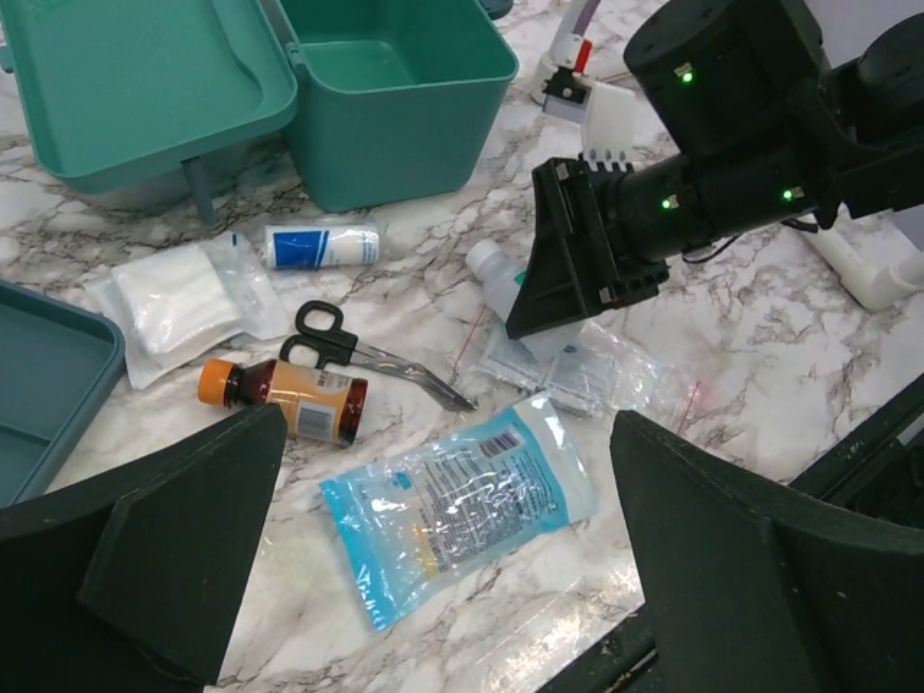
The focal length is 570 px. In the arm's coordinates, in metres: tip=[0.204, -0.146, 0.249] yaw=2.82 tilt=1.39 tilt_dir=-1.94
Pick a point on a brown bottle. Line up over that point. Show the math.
Brown bottle: at (322, 403)
Where the gripper would land: (359, 561)
Gap right in the image ≈ -0.033 m
Gap up in the image ≈ 0.086 m
Image right, in the arm's axes = (cos(yaw), sin(yaw)) = (cos(2.82), sin(2.82)) = (-0.949, 0.316)
Image up, in the arm's axes = (-sin(yaw), cos(yaw)) = (-0.316, -0.949)
Move = gap right × image right + gap up × image up = -0.033 × (-0.949, 0.316) + 0.086 × (-0.316, -0.949) = (0.004, -0.092) m
Goal = tip + move = (0.204, -0.146) + (0.004, -0.092) = (0.208, -0.238) m
Distance to move = √(0.004² + (-0.092)²) = 0.092 m
Already lined up (within 0.02 m)? 0.092 ≥ 0.02, so no
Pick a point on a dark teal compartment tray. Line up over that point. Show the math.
Dark teal compartment tray: at (62, 352)
Where the gripper would land: (359, 561)
Gap right in the image ≈ -0.199 m
Gap up in the image ≈ 0.119 m
Image right, in the arm's axes = (cos(yaw), sin(yaw)) = (cos(2.82), sin(2.82)) = (-0.949, 0.316)
Image up, in the arm's axes = (-sin(yaw), cos(yaw)) = (-0.316, -0.949)
Move = gap right × image right + gap up × image up = -0.199 × (-0.949, 0.316) + 0.119 × (-0.316, -0.949) = (0.151, -0.176) m
Goal = tip + move = (0.204, -0.146) + (0.151, -0.176) = (0.355, -0.322) m
Distance to move = √(0.151² + (-0.176)²) = 0.232 m
Already lined up (within 0.02 m)? 0.232 ≥ 0.02, so no
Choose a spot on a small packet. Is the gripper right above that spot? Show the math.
Small packet: at (425, 516)
Where the gripper would land: (359, 561)
Gap right in the image ≈ 0.039 m
Gap up in the image ≈ 0.029 m
Image right, in the arm's axes = (cos(yaw), sin(yaw)) = (cos(2.82), sin(2.82)) = (-0.949, 0.316)
Image up, in the arm's axes = (-sin(yaw), cos(yaw)) = (-0.316, -0.949)
Move = gap right × image right + gap up × image up = 0.039 × (-0.949, 0.316) + 0.029 × (-0.316, -0.949) = (-0.046, -0.015) m
Goal = tip + move = (0.204, -0.146) + (-0.046, -0.015) = (0.158, -0.161) m
Distance to move = √((-0.046)² + (-0.015)²) = 0.048 m
Lined up (within 0.02 m)? 0.048 ≥ 0.02, so no
